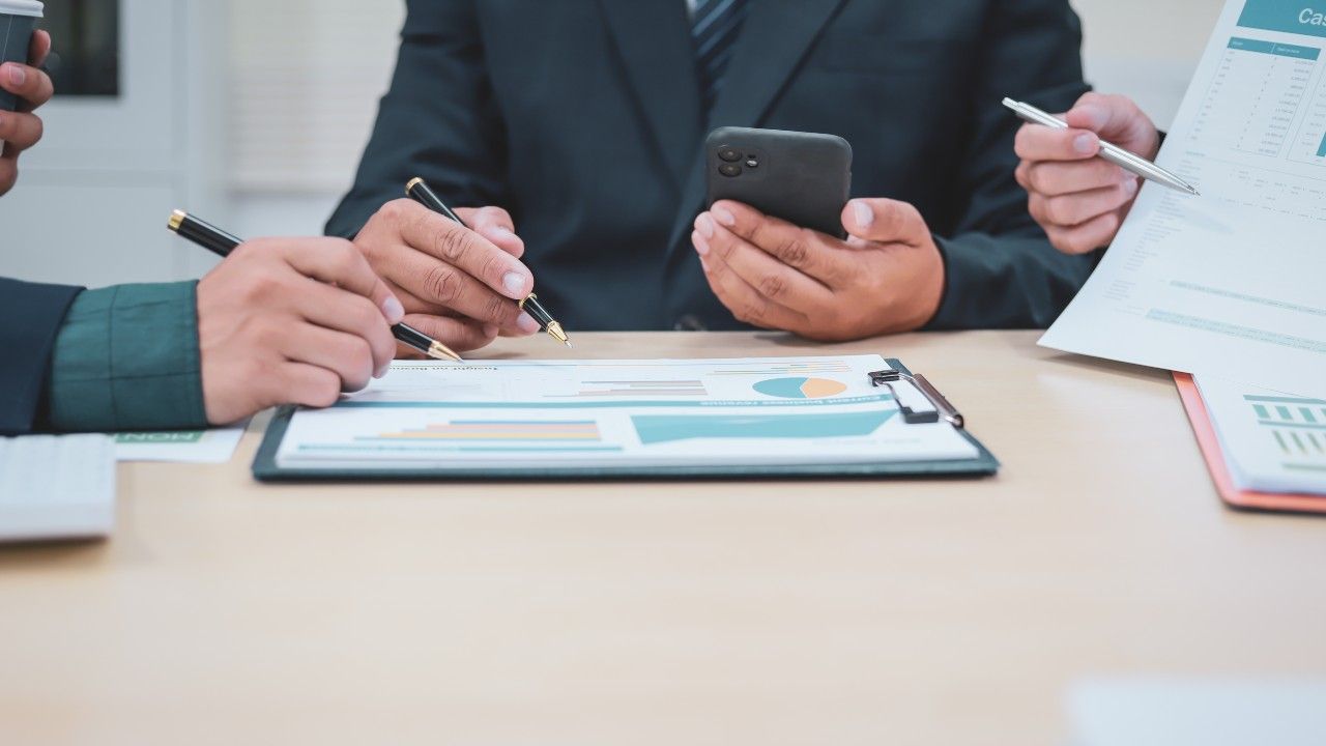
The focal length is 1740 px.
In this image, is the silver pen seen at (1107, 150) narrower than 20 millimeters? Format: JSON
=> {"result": true}
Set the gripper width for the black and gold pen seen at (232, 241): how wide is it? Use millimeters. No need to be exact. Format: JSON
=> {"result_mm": 9}
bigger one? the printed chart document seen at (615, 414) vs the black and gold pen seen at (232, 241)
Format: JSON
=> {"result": "printed chart document"}
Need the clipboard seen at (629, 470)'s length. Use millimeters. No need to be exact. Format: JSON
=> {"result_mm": 296}
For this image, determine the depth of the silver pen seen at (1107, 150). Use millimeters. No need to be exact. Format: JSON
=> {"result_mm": 909}
